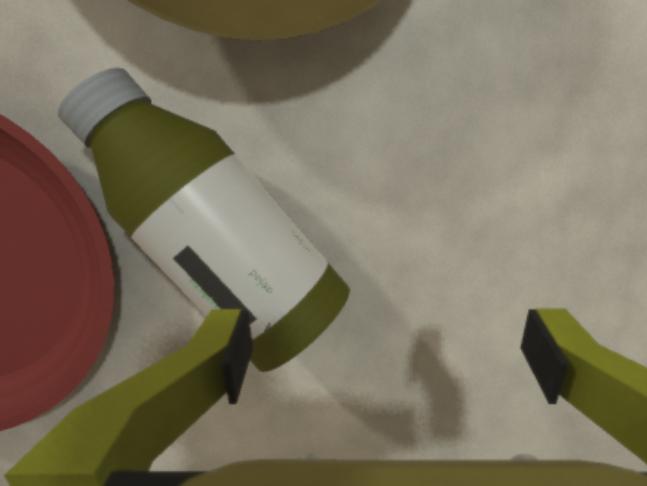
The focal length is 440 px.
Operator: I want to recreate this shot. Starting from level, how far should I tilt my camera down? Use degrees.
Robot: 79
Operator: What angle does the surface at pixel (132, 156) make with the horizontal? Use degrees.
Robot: 29
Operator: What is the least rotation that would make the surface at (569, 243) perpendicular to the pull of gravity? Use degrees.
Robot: 0
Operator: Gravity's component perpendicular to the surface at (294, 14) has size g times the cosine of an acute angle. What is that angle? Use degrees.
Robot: 44
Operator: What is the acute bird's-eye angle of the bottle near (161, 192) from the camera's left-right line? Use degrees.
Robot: 50
